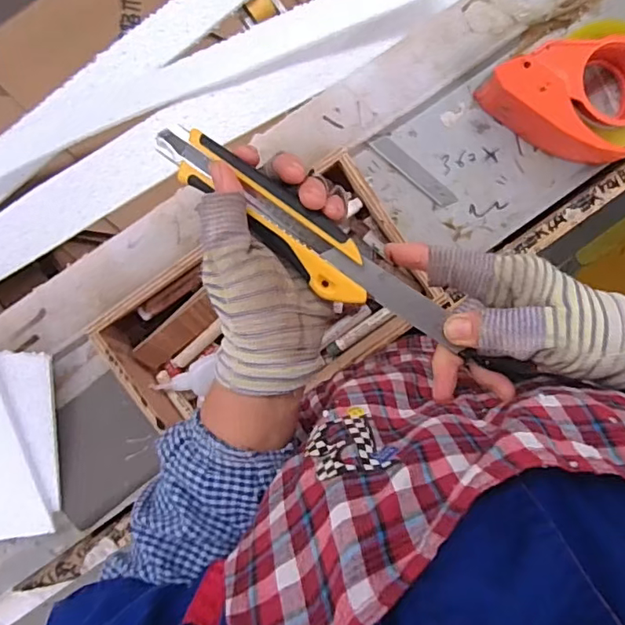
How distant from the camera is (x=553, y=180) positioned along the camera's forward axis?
1.702 ft

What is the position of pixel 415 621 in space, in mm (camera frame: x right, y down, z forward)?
(37, 106, 195)

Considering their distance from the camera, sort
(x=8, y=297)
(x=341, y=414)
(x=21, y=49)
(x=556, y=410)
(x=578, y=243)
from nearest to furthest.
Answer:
(x=556, y=410), (x=341, y=414), (x=8, y=297), (x=21, y=49), (x=578, y=243)

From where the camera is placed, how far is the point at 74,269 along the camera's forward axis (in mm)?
513

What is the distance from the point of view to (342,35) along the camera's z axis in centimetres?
52.4

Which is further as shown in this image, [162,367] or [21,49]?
[21,49]

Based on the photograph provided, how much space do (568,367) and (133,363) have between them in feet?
1.250

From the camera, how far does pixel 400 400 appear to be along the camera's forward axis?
1.039ft

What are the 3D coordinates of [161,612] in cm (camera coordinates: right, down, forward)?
(-7.3, 14.7, 28.5)

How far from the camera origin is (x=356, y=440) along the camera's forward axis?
0.266m

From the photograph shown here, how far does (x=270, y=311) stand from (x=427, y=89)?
1.067 feet

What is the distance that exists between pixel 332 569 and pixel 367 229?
13.52 inches

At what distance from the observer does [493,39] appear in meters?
0.491

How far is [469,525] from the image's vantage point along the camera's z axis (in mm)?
218

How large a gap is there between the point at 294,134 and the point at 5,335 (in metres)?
0.331

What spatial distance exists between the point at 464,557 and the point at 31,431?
1.509ft

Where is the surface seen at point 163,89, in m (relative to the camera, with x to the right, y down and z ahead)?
(-0.142, -0.219, 0.521)

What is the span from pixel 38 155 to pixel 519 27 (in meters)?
0.483

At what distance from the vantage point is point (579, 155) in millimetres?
513

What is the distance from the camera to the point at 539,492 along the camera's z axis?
0.743 ft

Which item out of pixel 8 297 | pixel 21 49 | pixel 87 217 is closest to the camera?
pixel 87 217

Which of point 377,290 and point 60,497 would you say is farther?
point 60,497

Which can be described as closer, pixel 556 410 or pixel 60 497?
pixel 556 410
